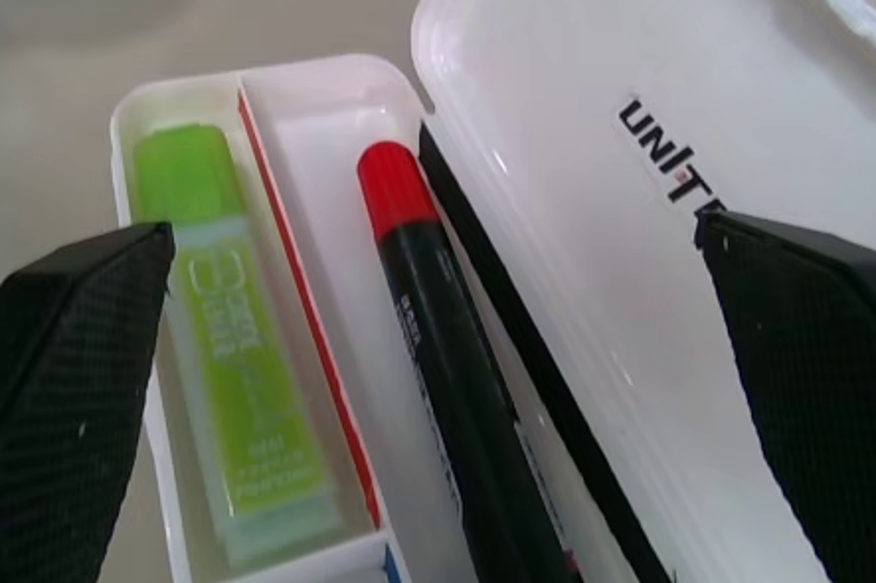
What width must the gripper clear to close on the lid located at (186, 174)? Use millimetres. 26 millimeters
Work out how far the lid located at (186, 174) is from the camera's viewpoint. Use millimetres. 208 millimeters
